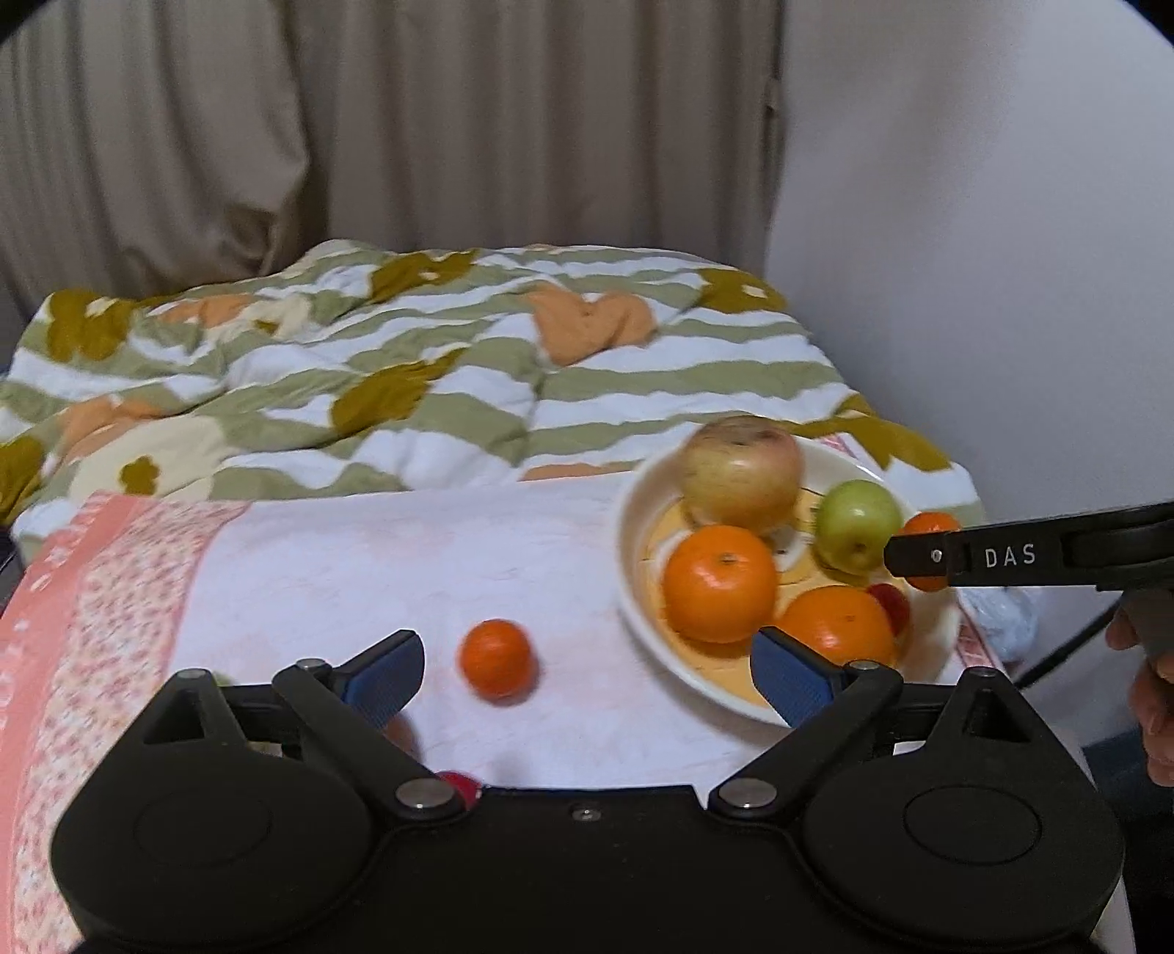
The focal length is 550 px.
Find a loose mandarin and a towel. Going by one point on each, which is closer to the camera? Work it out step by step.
Loose mandarin: at (497, 659), depth ≈ 23.4 cm
Towel: at (331, 558), depth ≈ 30.2 cm
Depths: 23.4 < 30.2
Closer: loose mandarin
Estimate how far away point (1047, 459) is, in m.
0.56
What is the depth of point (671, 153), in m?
1.17
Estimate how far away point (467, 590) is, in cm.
29.2
